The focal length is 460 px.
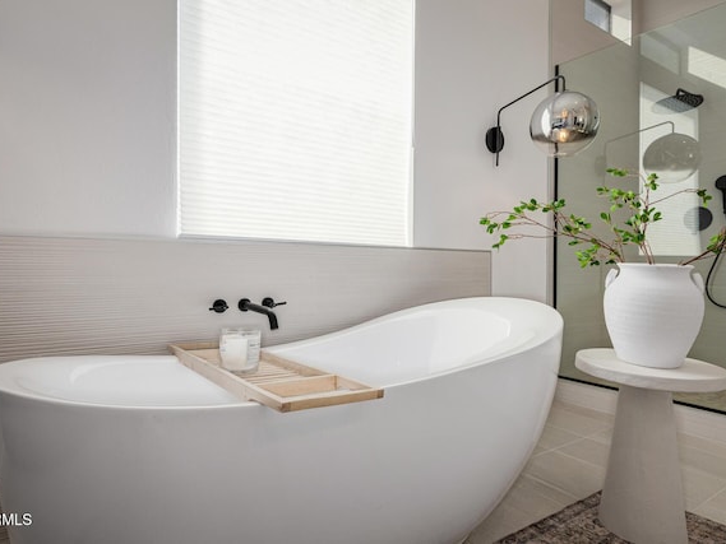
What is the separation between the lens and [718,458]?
6.63 ft

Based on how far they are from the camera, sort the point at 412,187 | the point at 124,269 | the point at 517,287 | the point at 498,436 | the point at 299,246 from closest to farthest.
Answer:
the point at 498,436 → the point at 124,269 → the point at 299,246 → the point at 412,187 → the point at 517,287

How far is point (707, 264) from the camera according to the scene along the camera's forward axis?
7.68 feet

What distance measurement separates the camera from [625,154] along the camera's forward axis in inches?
107

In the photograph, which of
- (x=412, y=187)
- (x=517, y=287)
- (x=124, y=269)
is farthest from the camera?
(x=517, y=287)

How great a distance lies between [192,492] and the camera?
80cm

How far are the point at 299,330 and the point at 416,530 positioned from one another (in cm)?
98

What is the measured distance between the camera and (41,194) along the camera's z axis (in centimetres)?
138

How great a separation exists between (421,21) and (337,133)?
776mm

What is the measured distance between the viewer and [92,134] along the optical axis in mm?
1458

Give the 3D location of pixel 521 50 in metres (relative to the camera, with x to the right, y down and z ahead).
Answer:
(0.93, -1.30, 2.75)

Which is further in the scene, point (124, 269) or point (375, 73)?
point (375, 73)

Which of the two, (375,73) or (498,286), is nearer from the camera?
(375,73)

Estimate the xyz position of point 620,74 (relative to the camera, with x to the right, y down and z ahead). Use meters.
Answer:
(1.50, -1.16, 2.75)

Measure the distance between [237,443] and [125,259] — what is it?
95cm

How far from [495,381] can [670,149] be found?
2.17 meters

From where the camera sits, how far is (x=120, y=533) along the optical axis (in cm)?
79

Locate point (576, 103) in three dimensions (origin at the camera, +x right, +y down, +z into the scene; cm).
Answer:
(83, -66, 184)

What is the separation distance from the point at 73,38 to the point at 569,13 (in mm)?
2908

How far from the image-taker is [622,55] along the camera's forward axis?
275cm

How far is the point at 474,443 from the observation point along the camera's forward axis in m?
1.08

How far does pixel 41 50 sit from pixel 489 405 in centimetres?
163
